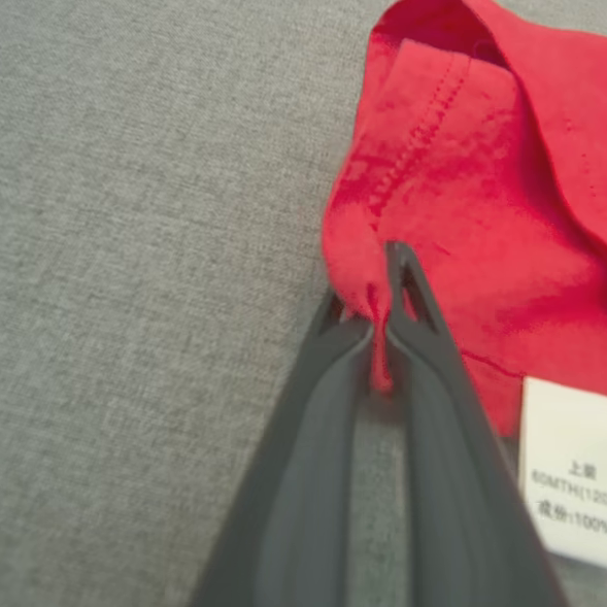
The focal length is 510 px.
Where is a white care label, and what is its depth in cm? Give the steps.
Pixel: (586, 474)
Endpoints: (582, 562), (586, 391)
Size in the image = √((586 - 582)² + (562 - 391)²) = 171 px
Actual size ≈ 3.2 cm
Distance from the camera = focal length × actual size / size in the image = 510 × 3.2 / 171 = 9.5 cm
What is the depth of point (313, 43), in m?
0.18
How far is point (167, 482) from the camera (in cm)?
9.1
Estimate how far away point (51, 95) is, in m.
0.14
